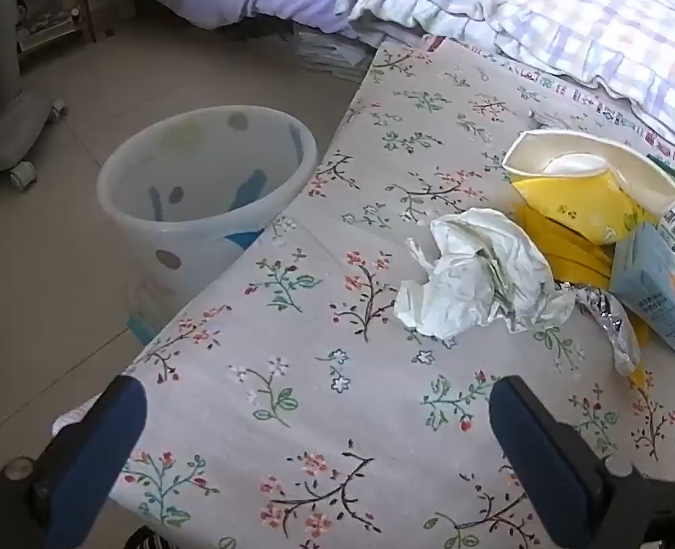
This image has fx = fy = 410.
**Question:** Say which is nearer to the lens: the floral tablecloth at pixel 333,481 or pixel 427,116. Reply in plain English.
**Answer:** The floral tablecloth at pixel 333,481 sits closer.

**Question:** At what distance from the camera does pixel 300,177 appear? Reply in plain English.
**Answer:** Depth: 11.5 in.

**Question:** Give me the range from the camera to pixel 560,447. Reply in plain English.
**Answer:** About 2.9 in.

**Question:** What's the distance from my viewpoint to pixel 90,29? Reply in plain English.
**Answer:** That's 47.5 in.

**Question:** How far apart are pixel 560,447 and the floral tablecloth at pixel 333,481 in real space, point to point? Reply in plain English.
**Answer:** About 4.8 in.

**Question:** is pixel 369,499 closer than 20 in to the camera
**Answer:** yep

**Question:** Tell me how far into the scene pixel 528,188 sits, measured from the camera. Reply in plain English.
**Answer:** The depth is 11.2 in.

